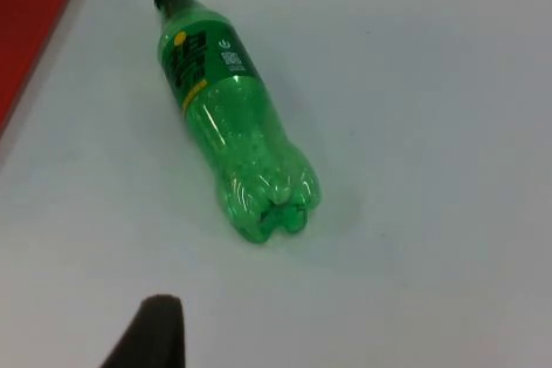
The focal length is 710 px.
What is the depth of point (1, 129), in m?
0.517
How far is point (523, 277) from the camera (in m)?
0.439
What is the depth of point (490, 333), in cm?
41.5
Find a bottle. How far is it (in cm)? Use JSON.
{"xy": [267, 181], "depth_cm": 43.7}
